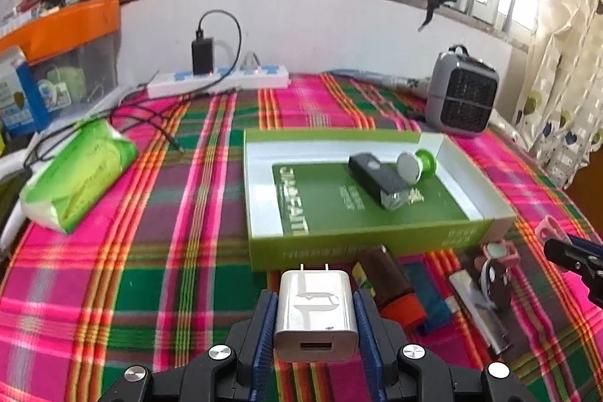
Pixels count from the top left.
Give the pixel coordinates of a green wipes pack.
(77, 177)
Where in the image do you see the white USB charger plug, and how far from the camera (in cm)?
(316, 319), 10 cm
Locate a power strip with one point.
(226, 85)
